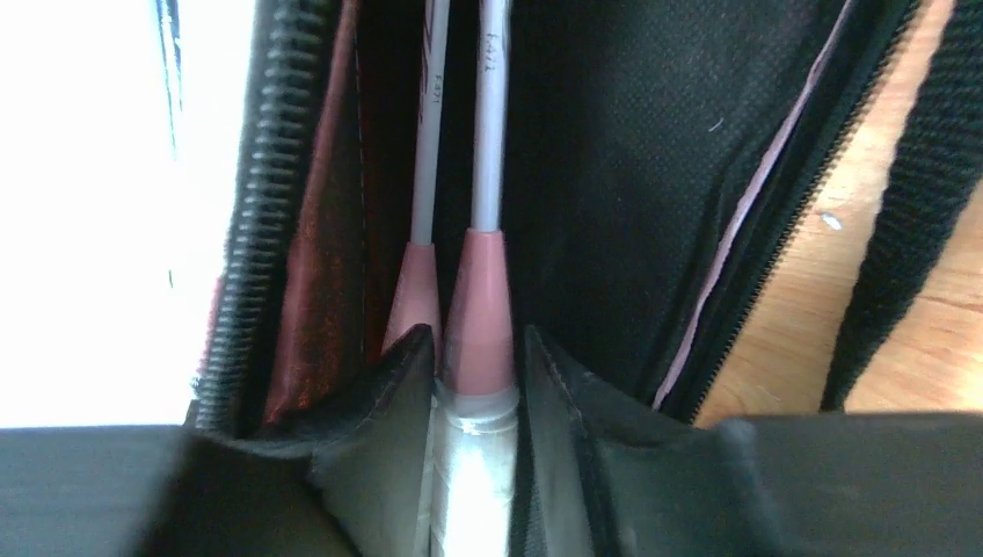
Operator: If this image were projected onto a see-through screen, is the black zip near column 687, row 406 on the left or right for viewers on the projector's side?
Robot: Right.
Operator: Pushed sideways the short way to the frame's border, which border does the black zip near column 687, row 406 hit, left or right?
Robot: Right.
